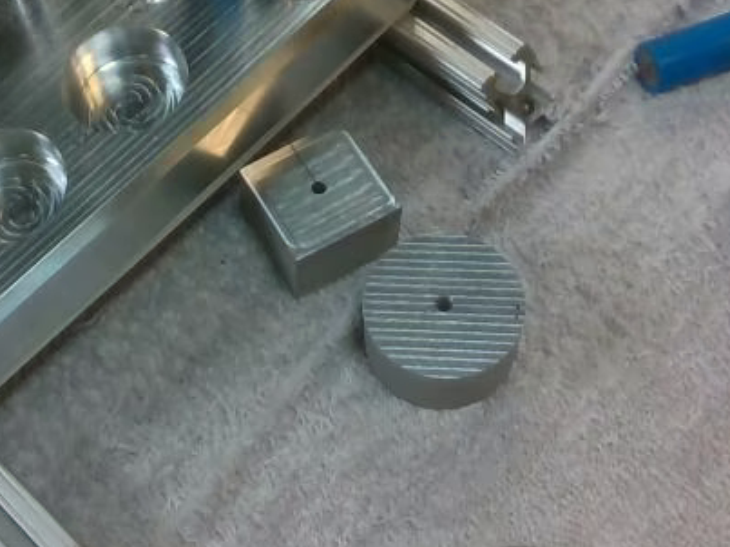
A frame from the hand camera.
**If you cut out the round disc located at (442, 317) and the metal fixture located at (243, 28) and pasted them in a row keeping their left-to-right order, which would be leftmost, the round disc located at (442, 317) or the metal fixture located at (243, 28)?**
The metal fixture.

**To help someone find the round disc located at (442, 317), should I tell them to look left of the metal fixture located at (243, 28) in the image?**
No.

